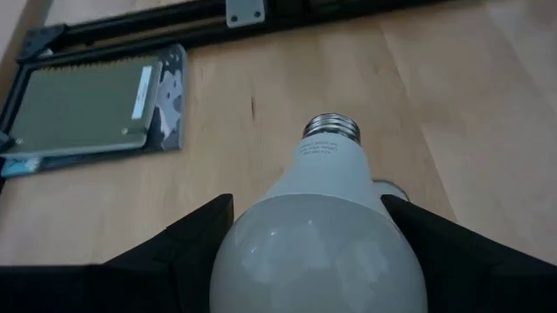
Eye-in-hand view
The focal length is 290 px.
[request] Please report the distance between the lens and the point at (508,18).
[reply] 0.334 m
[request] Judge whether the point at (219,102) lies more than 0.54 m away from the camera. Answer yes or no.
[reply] No
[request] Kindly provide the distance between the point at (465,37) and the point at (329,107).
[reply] 0.186 m
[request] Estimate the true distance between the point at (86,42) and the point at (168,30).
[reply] 0.124 m
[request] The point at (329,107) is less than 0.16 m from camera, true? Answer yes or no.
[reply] No
